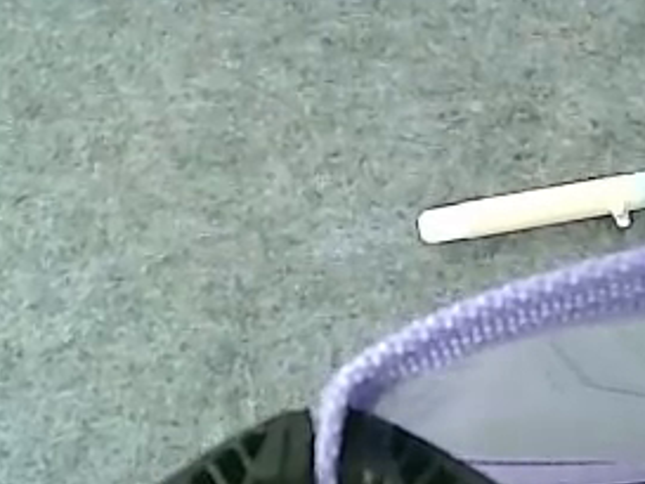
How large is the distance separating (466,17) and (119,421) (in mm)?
167

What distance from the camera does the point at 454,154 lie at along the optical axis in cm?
33.1

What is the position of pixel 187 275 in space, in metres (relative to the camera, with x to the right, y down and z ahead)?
(-0.041, 0.010, 0.328)

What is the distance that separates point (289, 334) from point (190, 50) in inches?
4.08

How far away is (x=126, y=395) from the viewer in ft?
1.041

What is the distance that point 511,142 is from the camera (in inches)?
12.96

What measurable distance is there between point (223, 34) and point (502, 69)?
9.3 cm

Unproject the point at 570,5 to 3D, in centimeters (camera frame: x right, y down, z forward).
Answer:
(8.1, -7.7, 34.3)

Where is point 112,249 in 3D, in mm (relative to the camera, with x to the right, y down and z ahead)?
(-64, 2, 335)

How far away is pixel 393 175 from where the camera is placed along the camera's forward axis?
13.03 inches

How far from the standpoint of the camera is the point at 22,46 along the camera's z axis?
1.201ft

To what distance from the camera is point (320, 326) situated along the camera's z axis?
1.040 ft

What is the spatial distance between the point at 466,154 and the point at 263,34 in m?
0.080

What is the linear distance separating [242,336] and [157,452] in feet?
0.134

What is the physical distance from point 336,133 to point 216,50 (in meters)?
0.051

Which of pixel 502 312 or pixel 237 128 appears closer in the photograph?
pixel 502 312

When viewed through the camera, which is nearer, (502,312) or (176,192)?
(502,312)

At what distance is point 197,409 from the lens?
31.3 cm

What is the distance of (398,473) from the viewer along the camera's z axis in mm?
117

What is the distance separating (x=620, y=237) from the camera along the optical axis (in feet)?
1.029
